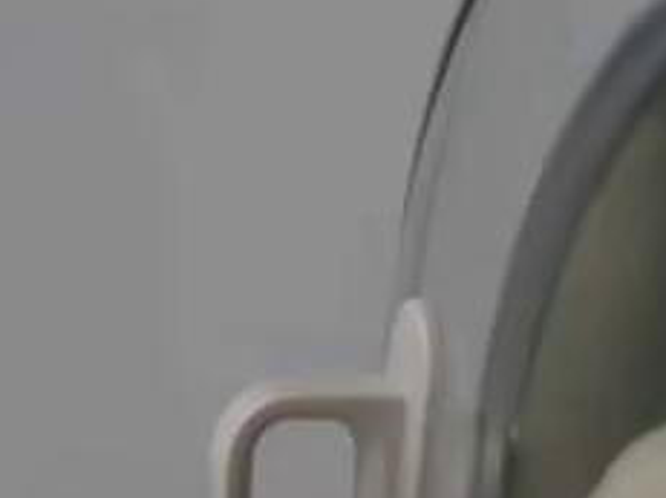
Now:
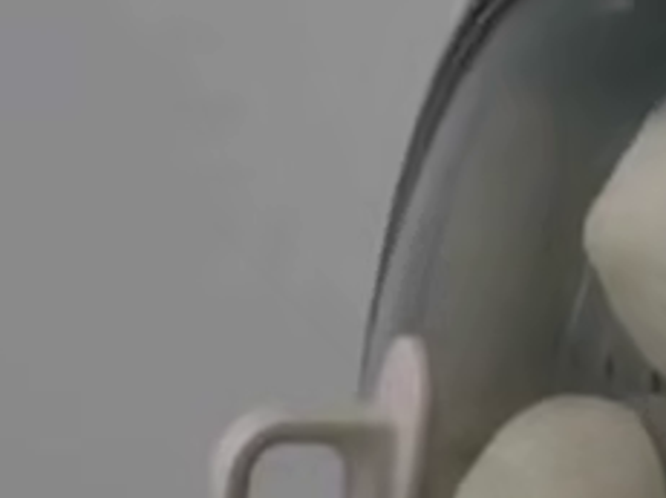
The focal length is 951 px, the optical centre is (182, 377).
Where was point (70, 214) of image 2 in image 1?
[166, 204]
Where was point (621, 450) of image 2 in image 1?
out of view
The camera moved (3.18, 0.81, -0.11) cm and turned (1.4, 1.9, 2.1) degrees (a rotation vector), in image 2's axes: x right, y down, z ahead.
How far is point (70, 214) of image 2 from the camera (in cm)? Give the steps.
In image 1: (166, 204)
Lens distortion: small
Without the rotation = (166, 204) rotated by (-1.4, -1.9, -2.1) degrees = (129, 229)
Shift in x = 129 - 70 = 59 px
Pixels from centre = 129 - 182 = -53 px
Depth = (focal length · move right - pixels from centre · move ahead) / shift = (951 · 3.18 - (-53) · (-0.11)) / 59 = (3024.18 - 5.83) / 59 = 3018.35 / 59 = 51.2 cm
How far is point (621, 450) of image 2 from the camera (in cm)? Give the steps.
In image 1: out of view, so can't triangulate
Depth ≈ 27.8 cm
